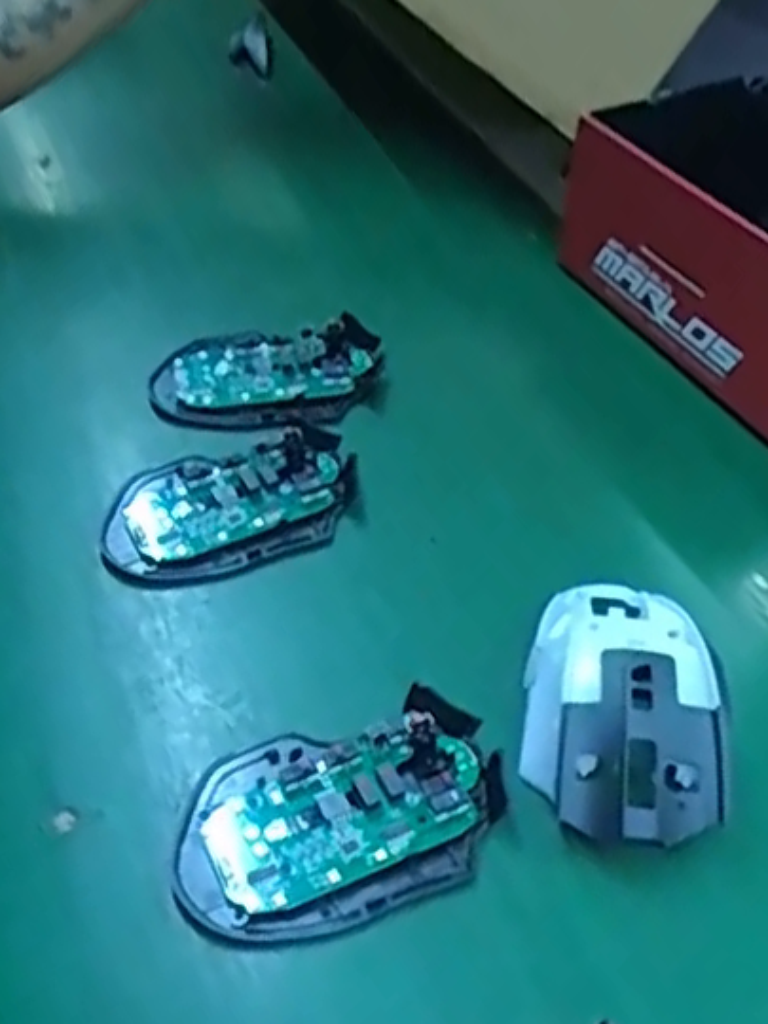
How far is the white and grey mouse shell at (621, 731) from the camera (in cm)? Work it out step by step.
Opposite edges: (621, 585), (621, 842)
Physical size ≈ 9.3 cm
Size in the image = 842 - 585 = 257 px
Focal length ≈ 1070 px
Distance from the camera = focal length · physical size / size in the image = 1070 · 9.3 / 257 = 38.7 cm
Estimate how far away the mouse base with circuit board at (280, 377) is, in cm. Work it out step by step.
Opposite edges: (149, 402), (384, 358)
Physical size ≈ 12.0 cm
Size in the image = √((384 - 149)² + (402 - 358)²) = 239 px
Distance from the camera = focal length · physical size / size in the image = 1070 · 12.0 / 239 = 53.7 cm
